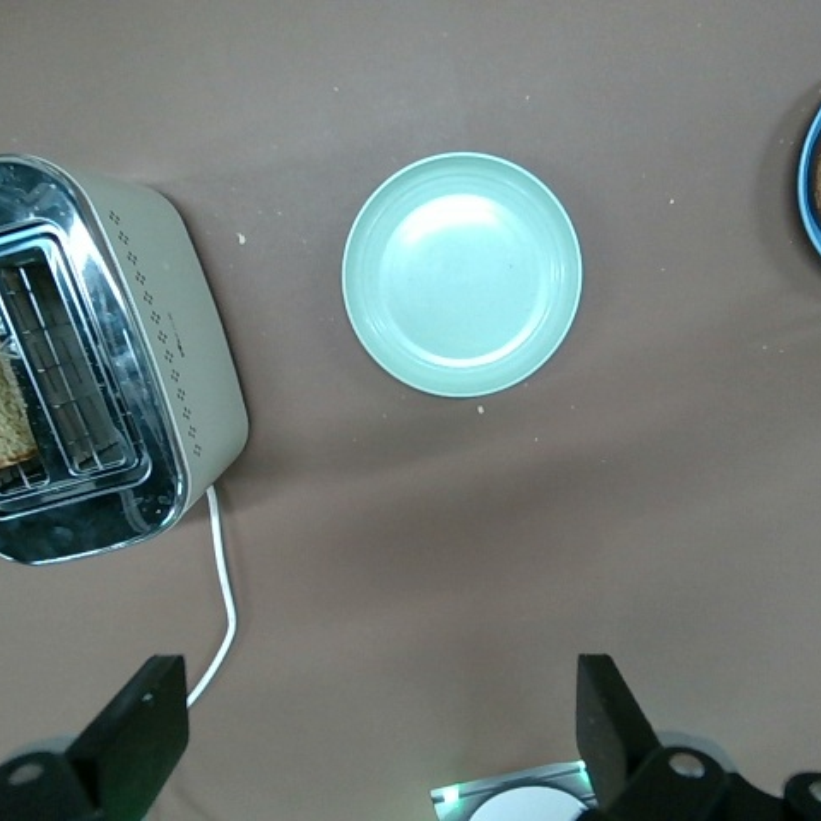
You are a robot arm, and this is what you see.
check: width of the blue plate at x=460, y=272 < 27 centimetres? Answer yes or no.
Yes
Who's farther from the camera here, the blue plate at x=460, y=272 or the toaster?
blue plate
